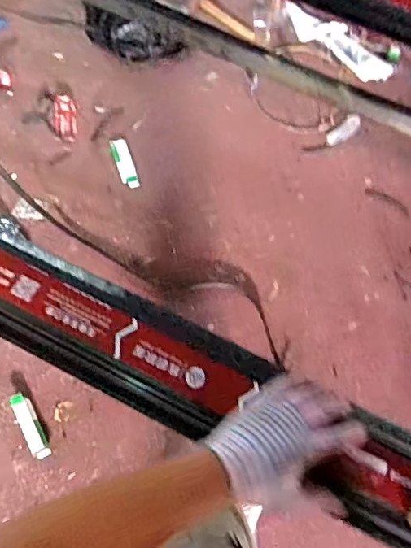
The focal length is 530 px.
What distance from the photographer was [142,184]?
1869 millimetres

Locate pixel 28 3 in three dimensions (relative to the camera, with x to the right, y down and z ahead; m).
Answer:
(-0.674, -1.025, 2.075)

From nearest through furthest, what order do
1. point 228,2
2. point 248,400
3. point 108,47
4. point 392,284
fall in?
point 248,400 → point 392,284 → point 108,47 → point 228,2

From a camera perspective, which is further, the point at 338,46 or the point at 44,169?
the point at 338,46

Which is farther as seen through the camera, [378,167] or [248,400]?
[378,167]

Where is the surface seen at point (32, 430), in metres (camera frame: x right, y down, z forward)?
(-0.495, 0.448, 1.489)

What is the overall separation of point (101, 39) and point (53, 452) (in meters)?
1.525

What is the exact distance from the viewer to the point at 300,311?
5.607 feet

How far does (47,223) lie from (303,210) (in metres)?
0.888

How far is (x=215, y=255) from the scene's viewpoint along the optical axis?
1778 mm

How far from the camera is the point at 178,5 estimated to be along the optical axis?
84.57 inches

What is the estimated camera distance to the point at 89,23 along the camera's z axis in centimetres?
208.4

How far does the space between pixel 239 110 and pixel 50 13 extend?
0.811 m

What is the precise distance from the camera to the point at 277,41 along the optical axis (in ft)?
7.342

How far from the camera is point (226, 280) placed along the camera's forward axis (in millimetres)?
1745

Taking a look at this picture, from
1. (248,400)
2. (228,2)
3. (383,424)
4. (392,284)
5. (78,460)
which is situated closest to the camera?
(248,400)

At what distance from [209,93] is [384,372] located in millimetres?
1214

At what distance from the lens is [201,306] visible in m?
1.680

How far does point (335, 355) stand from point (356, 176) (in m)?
0.668

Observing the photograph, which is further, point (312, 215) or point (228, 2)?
point (228, 2)

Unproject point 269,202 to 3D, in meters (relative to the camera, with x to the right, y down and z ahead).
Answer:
(0.240, -0.264, 2.005)

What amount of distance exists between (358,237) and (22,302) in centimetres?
143.8

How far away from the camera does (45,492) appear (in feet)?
4.731
